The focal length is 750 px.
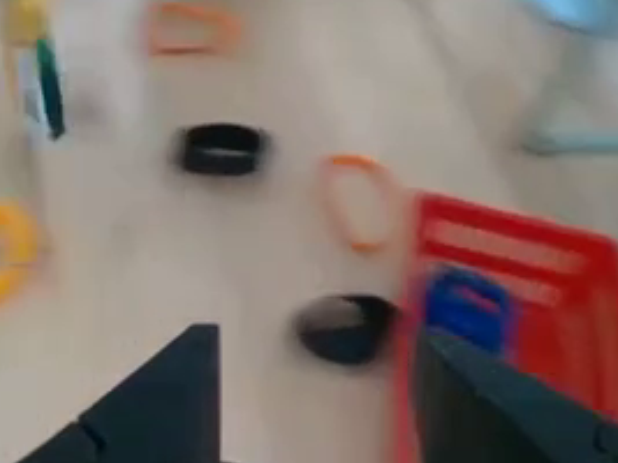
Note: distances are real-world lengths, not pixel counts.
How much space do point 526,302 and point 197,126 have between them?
0.676 ft

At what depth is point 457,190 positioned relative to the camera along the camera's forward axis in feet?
1.536

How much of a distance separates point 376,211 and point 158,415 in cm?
37.2

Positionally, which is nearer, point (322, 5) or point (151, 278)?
point (151, 278)

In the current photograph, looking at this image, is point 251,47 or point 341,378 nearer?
point 341,378

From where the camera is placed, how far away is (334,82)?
0.504m

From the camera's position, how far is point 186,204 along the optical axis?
0.410m

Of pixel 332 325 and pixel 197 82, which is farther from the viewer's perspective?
pixel 197 82

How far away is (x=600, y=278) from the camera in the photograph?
15.54 inches

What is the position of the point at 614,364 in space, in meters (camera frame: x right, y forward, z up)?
(0.144, 0.366, -0.063)

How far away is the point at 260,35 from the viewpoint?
0.514m

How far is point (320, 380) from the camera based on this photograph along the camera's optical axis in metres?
0.365

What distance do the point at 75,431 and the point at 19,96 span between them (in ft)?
1.310

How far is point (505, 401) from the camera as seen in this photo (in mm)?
82

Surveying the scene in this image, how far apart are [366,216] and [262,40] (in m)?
0.157

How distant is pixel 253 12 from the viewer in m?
0.528

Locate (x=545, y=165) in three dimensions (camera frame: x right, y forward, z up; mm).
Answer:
(153, 502, 43)

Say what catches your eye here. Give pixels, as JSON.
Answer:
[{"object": "small yellow-and-green crayon-style box", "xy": [31, 38]}]
